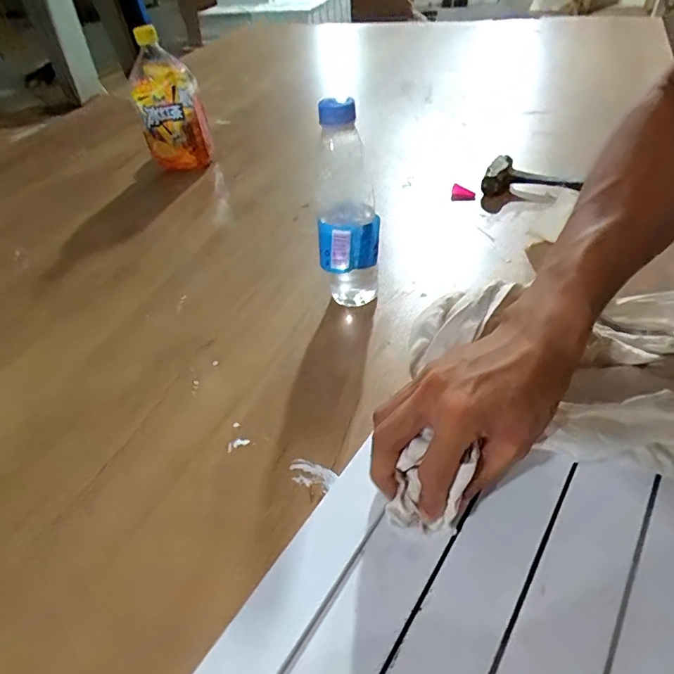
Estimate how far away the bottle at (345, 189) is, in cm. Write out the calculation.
Opposite edges: (349, 97), (348, 307)
Physical size ≈ 20.3 cm
Apparent size = √((349 - 348)² + (307 - 97)²) = 210 px
Focal length ≈ 470 px
Distance = focal length × physical size / apparent size = 470 × 20.3 / 210 = 45.4 cm
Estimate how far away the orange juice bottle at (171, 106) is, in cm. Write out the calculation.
Opposite edges: (146, 24), (185, 170)
Physical size ≈ 24.0 cm
Apparent size = √((185 - 146)² + (170 - 24)²) = 151 px
Distance = focal length × physical size / apparent size = 470 × 24.0 / 151 = 74.7 cm
